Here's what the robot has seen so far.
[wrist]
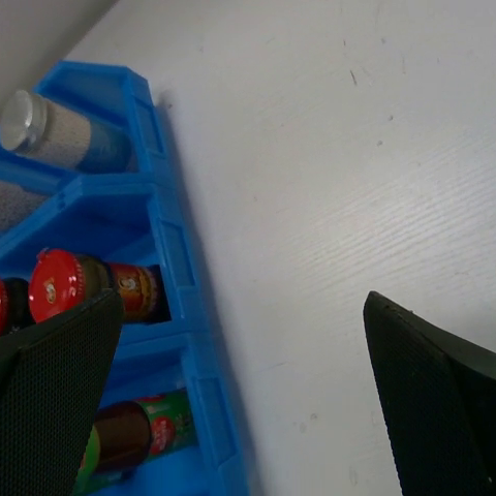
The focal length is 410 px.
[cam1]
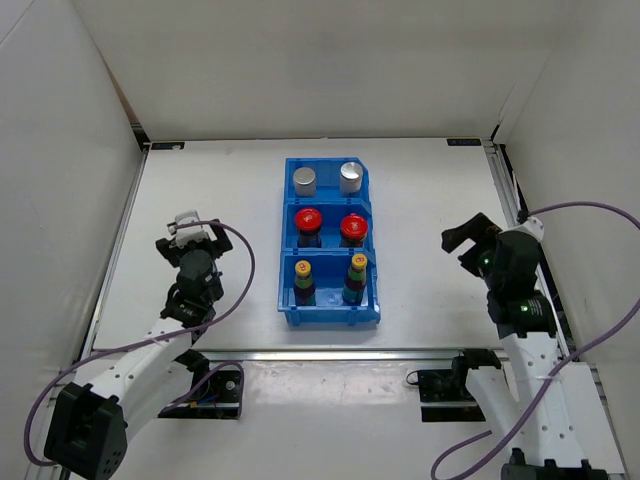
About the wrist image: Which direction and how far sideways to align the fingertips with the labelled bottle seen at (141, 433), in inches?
3.4 inches left, more or less.

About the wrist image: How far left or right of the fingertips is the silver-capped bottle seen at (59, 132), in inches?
Close to 7.1 inches left.

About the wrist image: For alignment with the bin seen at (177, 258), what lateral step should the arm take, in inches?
For the bin seen at (177, 258): 2.9 inches left.

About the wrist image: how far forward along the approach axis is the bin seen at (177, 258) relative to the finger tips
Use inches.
Roughly 6.2 inches.

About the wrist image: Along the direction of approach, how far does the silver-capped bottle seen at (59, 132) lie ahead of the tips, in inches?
9.4 inches or so.

